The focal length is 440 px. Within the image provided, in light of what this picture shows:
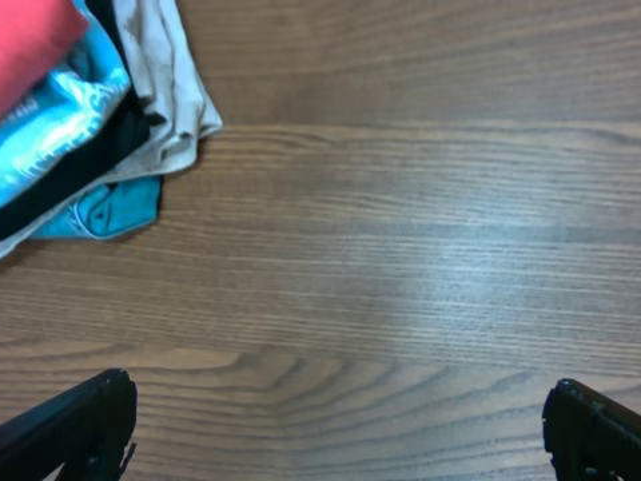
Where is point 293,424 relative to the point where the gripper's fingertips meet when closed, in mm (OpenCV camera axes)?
(-21, 83, 182)

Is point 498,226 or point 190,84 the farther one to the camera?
point 190,84

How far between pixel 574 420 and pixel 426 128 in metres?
0.241

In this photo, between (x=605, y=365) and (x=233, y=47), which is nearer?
(x=605, y=365)

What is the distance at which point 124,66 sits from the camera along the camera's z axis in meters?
0.262

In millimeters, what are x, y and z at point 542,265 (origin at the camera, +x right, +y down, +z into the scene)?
(141, 16, 267)

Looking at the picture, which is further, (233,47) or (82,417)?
(233,47)

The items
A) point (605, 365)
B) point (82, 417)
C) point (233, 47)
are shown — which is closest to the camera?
point (82, 417)

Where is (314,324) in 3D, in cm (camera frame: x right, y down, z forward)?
(-0.4, 5.5, 28.6)

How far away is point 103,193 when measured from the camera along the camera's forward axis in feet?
0.947

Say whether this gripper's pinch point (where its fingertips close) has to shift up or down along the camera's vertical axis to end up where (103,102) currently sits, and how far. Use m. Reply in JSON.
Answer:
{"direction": "up", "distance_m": 0.104}

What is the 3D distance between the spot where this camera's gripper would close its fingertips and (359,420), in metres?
0.194

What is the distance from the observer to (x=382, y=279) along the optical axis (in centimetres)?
28.3

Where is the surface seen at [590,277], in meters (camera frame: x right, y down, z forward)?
(0.169, 0.023, 0.261)

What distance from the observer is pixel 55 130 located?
229 mm

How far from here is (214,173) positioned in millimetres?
315

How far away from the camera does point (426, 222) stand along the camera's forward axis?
0.284 meters

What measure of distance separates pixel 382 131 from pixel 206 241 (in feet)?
0.474

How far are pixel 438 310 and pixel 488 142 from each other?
0.386 ft

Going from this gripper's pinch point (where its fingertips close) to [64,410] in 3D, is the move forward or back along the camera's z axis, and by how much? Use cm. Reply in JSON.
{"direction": "back", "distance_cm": 2.0}

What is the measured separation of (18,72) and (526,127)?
0.287 m

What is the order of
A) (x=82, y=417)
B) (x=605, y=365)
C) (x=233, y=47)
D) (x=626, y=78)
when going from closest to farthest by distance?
1. (x=82, y=417)
2. (x=605, y=365)
3. (x=626, y=78)
4. (x=233, y=47)

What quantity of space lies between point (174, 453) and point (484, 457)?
0.646ft

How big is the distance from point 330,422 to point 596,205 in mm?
219

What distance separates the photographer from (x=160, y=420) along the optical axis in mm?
292

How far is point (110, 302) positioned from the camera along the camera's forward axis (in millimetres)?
312

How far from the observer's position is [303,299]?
0.950 ft
